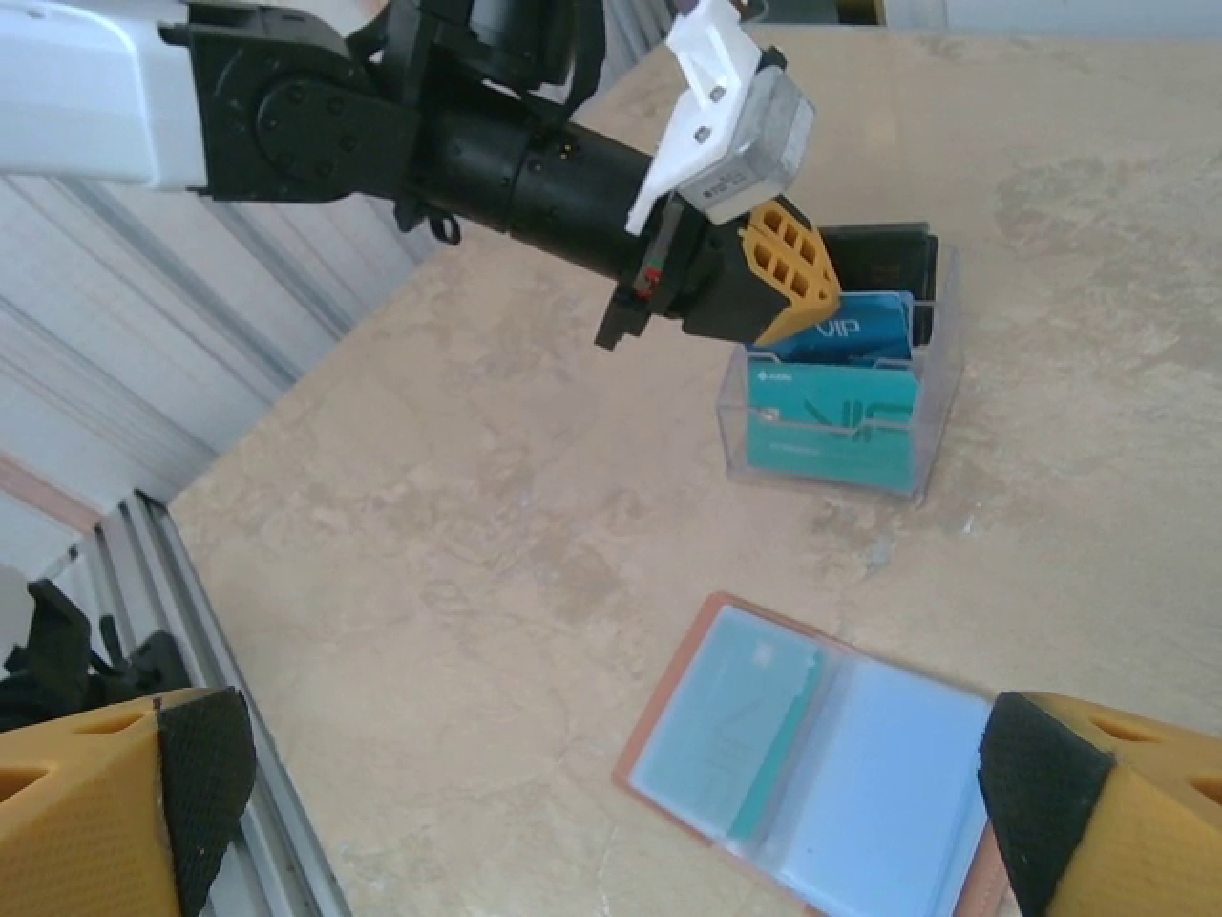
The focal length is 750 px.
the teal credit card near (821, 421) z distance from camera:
38 cm
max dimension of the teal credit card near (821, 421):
8 cm
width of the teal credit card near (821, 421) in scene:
6 cm
